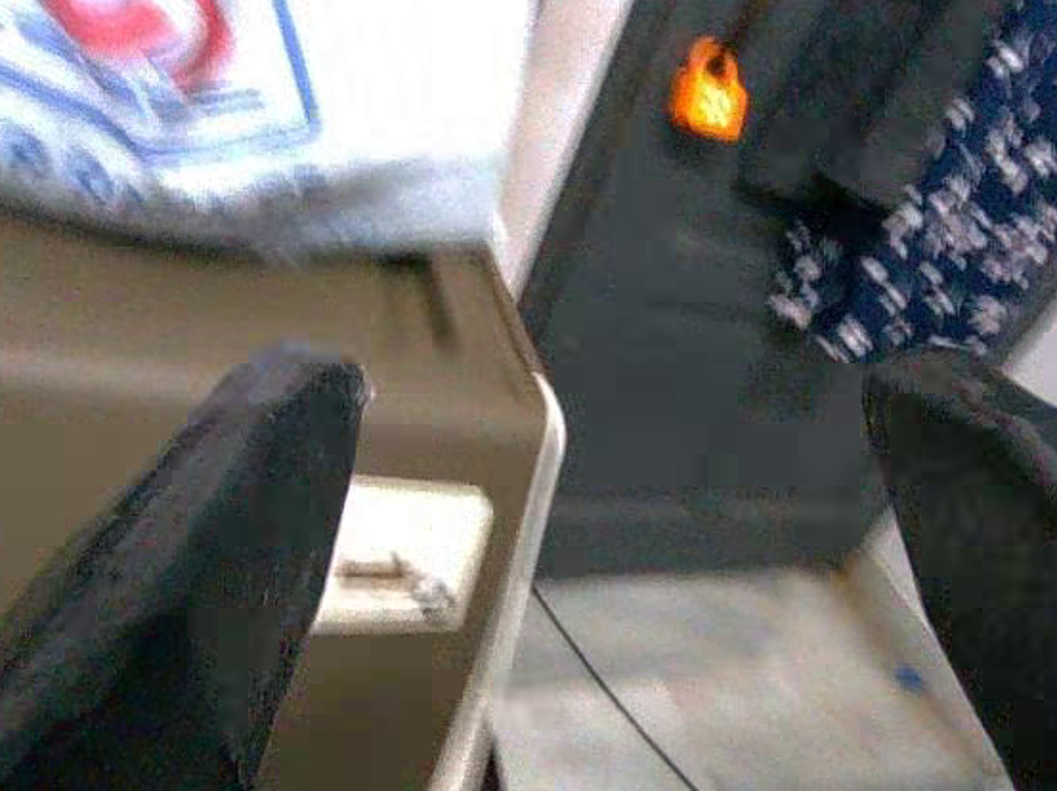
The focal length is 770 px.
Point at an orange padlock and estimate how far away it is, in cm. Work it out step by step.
Location: (710, 102)
Edge pixels: (700, 135), (722, 48)
Apparent size = √((722 - 700)² + (135 - 48)²) = 90 px
Actual size ≈ 8.6 cm
Depth = focal length · actual size / apparent size = 770 · 8.6 / 90 = 73.6 cm
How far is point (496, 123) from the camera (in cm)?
36.4
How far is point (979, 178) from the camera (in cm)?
85.7
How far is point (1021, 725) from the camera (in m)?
0.073
